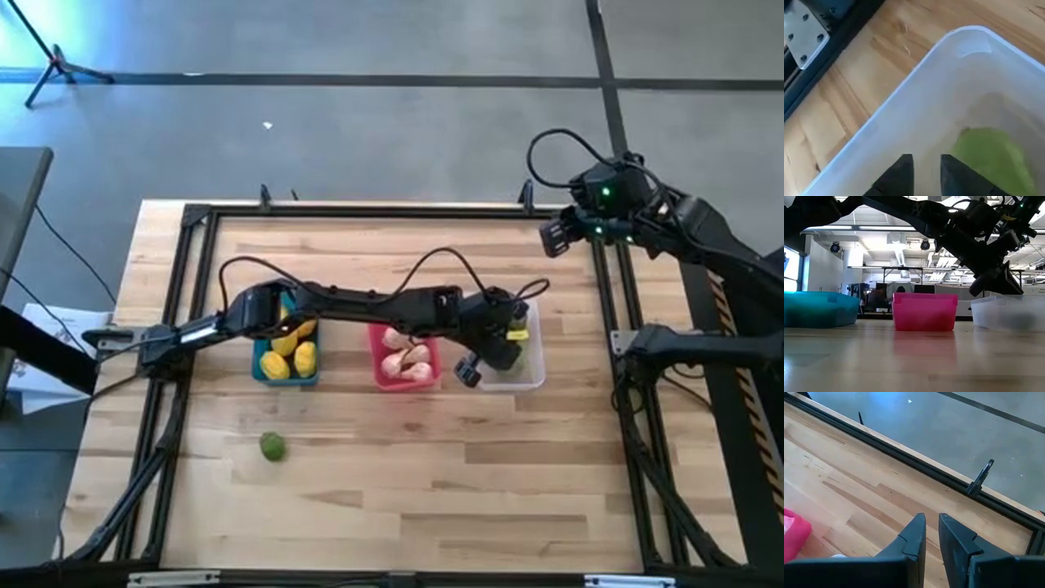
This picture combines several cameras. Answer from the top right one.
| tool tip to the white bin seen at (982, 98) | 9 cm. |
